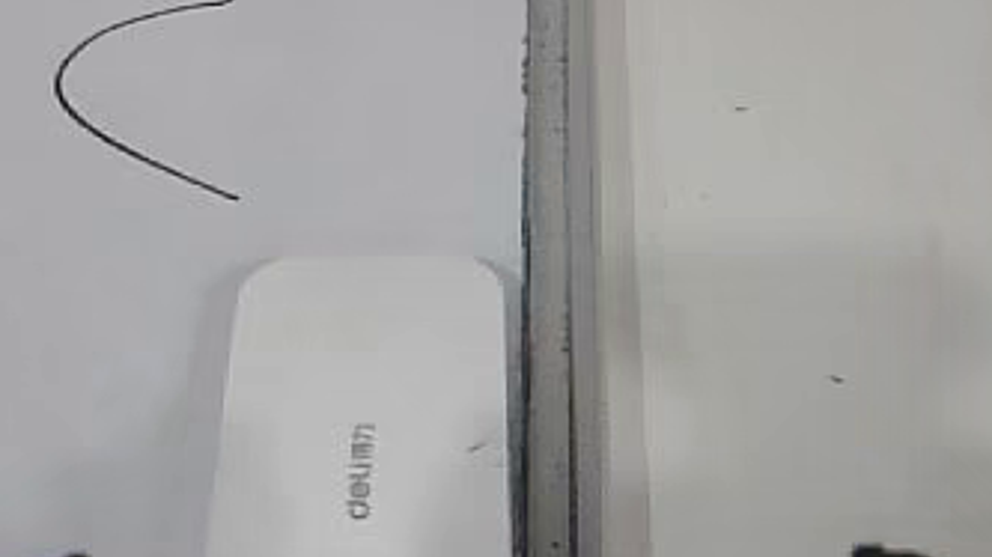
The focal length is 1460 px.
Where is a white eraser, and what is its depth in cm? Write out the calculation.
Location: (355, 549)
Opposite edges: (204, 551), (516, 551)
Size in the image = 516 − 204 = 312 px
True size ≈ 6.0 cm
Depth = focal length × true size / size in the image = 1460 × 6.0 / 312 = 28.1 cm
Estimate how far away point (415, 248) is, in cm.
36.7
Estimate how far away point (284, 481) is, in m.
0.29
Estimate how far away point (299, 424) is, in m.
0.30
